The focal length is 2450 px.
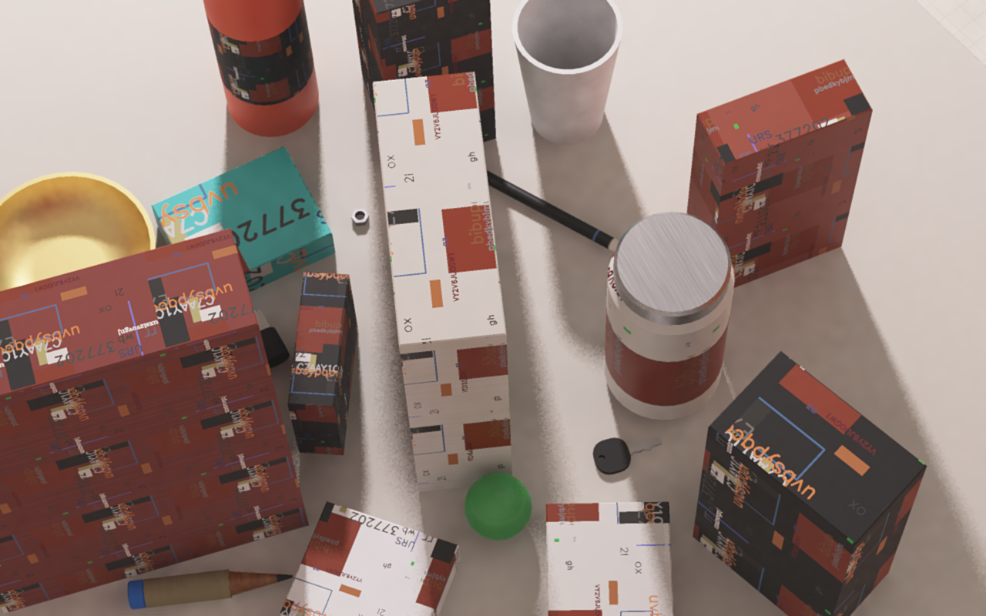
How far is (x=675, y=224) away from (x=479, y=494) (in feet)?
0.647

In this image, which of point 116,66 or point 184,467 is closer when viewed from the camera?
point 184,467

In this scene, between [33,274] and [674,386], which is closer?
[674,386]

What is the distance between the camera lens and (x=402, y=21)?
141.7cm

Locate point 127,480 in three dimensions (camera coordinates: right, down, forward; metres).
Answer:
(-0.198, 0.093, 1.325)

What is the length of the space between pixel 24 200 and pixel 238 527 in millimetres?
268

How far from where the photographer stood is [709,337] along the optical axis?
4.558ft

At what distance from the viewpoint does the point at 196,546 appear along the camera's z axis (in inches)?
56.50

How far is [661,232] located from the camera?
1.376 meters

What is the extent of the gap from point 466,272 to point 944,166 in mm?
403

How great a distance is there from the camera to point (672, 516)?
1.457 metres

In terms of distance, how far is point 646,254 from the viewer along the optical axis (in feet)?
4.495

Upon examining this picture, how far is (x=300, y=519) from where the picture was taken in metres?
1.446

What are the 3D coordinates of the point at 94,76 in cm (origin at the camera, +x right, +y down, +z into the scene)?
(-26.1, -15.1, 160.0)

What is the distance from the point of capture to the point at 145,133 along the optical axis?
1.580 m

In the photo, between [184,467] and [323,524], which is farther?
[323,524]

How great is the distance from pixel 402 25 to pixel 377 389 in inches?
8.98
